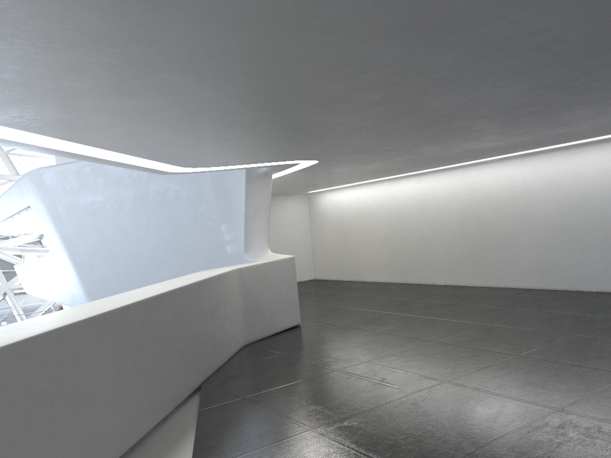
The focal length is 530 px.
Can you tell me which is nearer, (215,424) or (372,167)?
(215,424)

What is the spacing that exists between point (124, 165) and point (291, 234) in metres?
14.5

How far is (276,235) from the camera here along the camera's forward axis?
22730 millimetres

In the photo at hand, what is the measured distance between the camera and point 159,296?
7.48m

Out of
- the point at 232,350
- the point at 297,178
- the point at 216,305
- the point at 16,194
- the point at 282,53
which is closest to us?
the point at 282,53

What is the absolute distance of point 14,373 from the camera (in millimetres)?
4538

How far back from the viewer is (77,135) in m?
6.33

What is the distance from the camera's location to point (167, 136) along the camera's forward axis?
22.9 feet

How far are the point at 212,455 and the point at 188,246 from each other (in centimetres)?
1235

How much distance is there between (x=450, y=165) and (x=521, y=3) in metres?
12.5

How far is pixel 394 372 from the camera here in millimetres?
8322

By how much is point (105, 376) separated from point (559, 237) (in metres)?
12.6

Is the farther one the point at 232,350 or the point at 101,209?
the point at 101,209

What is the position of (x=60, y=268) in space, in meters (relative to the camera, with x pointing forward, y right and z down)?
(22.91, -10.60, 1.69)

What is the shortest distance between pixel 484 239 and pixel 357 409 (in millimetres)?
10962

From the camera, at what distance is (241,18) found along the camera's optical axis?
11.6 feet

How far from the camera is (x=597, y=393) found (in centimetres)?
660

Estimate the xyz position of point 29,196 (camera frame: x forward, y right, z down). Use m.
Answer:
(23.17, -12.08, -1.42)

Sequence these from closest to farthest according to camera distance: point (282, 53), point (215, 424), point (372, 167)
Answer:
point (282, 53) → point (215, 424) → point (372, 167)

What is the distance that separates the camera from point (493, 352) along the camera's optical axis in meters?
8.94

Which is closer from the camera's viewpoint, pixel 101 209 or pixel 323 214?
pixel 101 209

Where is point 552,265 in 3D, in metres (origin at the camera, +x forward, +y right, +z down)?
(14.71, 6.86, 1.00)

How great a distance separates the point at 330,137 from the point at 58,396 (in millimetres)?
5775
